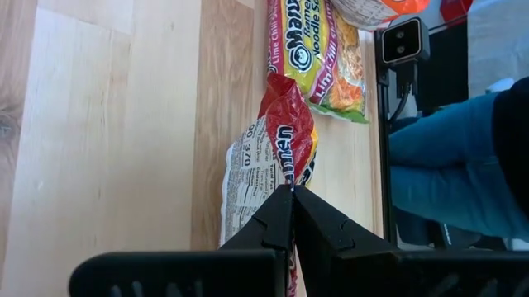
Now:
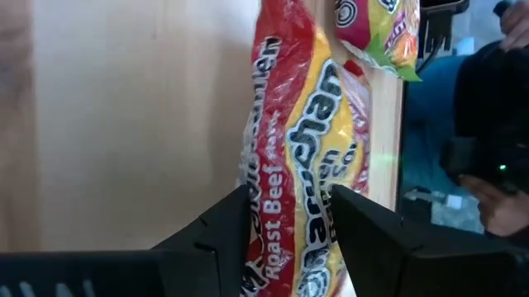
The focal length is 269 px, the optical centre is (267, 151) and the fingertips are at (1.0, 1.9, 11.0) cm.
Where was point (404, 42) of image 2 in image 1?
[338, 92]
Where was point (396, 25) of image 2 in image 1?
[321, 80]
